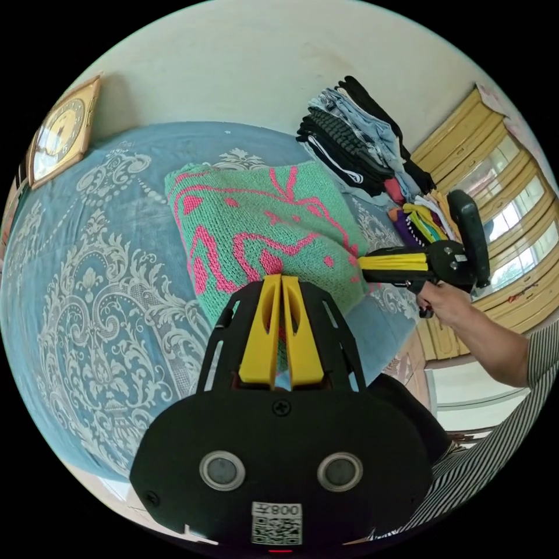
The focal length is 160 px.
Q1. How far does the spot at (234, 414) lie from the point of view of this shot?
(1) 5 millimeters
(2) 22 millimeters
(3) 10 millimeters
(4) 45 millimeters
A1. (4) 45 millimeters

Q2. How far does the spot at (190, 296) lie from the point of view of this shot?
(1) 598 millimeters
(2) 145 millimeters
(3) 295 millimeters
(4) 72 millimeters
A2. (3) 295 millimeters

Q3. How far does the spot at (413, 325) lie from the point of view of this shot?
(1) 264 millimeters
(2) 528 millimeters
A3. (2) 528 millimeters

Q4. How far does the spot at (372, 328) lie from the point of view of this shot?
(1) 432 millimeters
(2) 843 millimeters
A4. (1) 432 millimeters

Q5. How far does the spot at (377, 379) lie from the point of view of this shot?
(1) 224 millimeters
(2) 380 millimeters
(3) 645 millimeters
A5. (2) 380 millimeters

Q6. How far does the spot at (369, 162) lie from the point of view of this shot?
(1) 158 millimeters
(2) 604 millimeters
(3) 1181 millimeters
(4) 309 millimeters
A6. (2) 604 millimeters

